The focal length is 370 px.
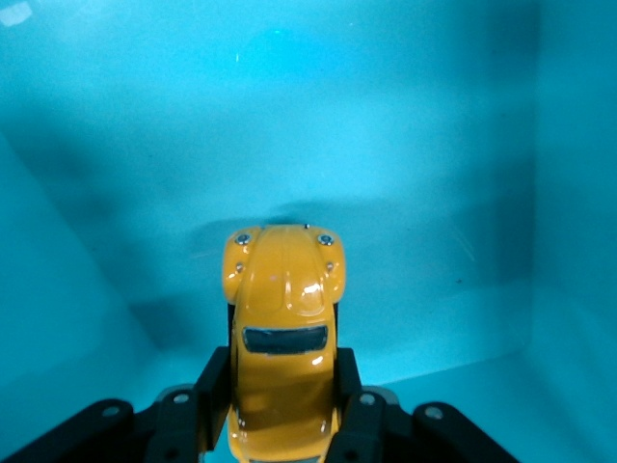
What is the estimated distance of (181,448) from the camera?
8.9 centimetres

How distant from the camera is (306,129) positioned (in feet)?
0.532

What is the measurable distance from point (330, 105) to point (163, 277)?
0.402 feet

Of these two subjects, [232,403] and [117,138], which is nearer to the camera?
[232,403]

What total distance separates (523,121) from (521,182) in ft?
0.101

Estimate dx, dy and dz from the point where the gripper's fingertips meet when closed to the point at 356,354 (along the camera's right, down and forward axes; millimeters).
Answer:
(40, 18, 73)

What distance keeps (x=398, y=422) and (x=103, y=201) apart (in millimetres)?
155

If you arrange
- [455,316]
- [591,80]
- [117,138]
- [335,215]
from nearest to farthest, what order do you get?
[591,80] → [117,138] → [335,215] → [455,316]

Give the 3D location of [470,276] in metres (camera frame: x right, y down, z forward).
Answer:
(0.090, 0.024, 0.210)

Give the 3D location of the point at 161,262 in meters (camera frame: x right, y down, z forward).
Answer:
(-0.077, 0.015, 0.193)

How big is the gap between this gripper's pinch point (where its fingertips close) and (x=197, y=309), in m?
0.073

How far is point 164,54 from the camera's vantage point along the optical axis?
14.4 centimetres

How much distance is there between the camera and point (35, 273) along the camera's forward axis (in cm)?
15.4

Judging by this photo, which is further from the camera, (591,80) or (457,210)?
(457,210)

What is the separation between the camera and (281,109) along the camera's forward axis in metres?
0.157

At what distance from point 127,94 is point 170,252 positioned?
0.253ft

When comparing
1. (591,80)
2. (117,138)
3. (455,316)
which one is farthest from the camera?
(455,316)

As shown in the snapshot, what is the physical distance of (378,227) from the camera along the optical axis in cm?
19.0

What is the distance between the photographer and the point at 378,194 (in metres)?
0.180

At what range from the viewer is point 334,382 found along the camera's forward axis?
0.440 ft

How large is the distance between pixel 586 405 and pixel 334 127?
0.191m

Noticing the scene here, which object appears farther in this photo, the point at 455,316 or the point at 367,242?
the point at 455,316

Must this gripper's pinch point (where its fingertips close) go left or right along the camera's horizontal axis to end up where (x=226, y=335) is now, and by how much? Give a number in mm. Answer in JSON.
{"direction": "left", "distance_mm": 40}

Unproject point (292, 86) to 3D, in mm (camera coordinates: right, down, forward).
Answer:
(-7, -60, 153)

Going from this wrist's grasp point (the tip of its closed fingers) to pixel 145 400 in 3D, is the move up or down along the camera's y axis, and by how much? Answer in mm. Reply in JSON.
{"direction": "down", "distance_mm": 32}

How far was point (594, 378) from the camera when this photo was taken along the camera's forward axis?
0.588ft

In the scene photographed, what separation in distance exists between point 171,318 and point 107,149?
0.100 metres
